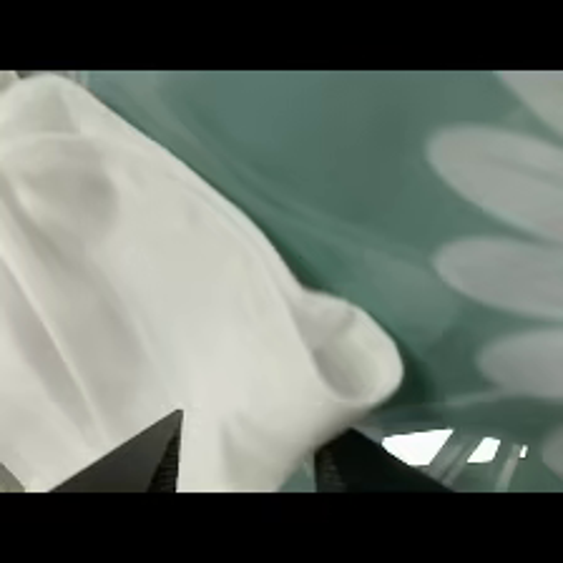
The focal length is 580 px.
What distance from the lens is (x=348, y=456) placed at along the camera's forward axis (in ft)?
0.512

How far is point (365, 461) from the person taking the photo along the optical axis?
0.150 meters

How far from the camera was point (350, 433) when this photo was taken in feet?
0.564

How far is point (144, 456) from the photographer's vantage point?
151 millimetres

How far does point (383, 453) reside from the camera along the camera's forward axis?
0.155 meters

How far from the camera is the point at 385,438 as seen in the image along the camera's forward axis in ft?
0.544

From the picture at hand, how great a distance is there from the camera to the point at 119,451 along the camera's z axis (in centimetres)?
15.4
